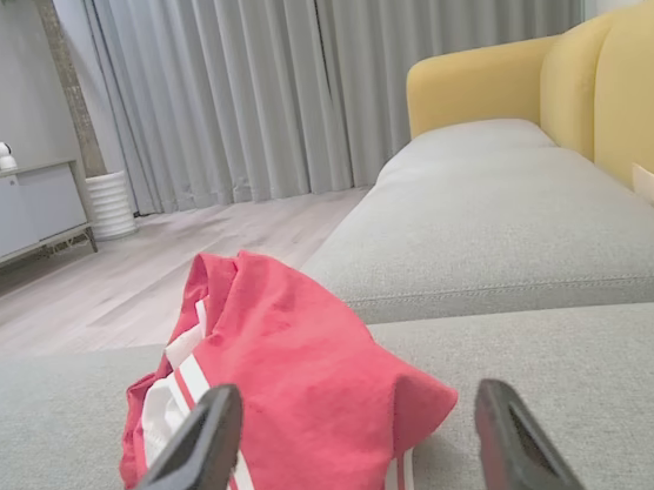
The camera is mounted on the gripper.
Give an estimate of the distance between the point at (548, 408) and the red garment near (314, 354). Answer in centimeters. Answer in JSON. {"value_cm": 14}
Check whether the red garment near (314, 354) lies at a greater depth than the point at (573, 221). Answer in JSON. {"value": false}
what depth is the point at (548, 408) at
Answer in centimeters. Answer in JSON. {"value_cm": 31}
